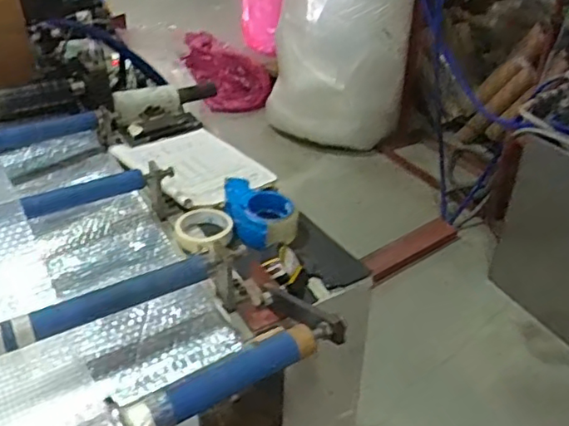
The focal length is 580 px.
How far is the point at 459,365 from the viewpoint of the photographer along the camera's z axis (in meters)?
1.69

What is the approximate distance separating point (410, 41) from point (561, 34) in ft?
2.58

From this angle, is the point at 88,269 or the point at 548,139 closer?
the point at 88,269

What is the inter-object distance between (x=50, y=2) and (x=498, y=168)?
177.1cm

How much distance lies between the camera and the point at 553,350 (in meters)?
1.86

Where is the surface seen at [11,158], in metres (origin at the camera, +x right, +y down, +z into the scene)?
(-0.549, -0.111, 1.180)

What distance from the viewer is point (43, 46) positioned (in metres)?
1.31

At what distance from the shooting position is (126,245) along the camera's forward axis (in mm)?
952

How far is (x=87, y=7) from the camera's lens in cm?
130.4

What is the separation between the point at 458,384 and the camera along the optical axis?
5.606 ft

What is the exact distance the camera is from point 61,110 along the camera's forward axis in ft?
4.14

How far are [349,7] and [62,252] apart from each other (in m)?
1.89

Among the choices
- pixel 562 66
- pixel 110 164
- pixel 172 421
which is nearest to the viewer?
pixel 172 421

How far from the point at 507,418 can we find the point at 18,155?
144.0 cm

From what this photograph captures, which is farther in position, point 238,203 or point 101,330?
point 238,203

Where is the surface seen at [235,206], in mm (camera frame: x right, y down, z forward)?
(-85, -12, 1007)

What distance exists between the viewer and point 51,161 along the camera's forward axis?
3.992ft

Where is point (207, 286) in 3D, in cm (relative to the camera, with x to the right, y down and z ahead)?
(-11.7, 11.2, 89.9)

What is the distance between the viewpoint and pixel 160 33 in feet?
7.06

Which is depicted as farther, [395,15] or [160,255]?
[395,15]

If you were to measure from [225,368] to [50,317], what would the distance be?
227 mm

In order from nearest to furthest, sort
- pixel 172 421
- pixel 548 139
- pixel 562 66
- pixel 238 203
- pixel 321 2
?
pixel 172 421, pixel 238 203, pixel 548 139, pixel 562 66, pixel 321 2

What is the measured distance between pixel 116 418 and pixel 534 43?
2.32 meters
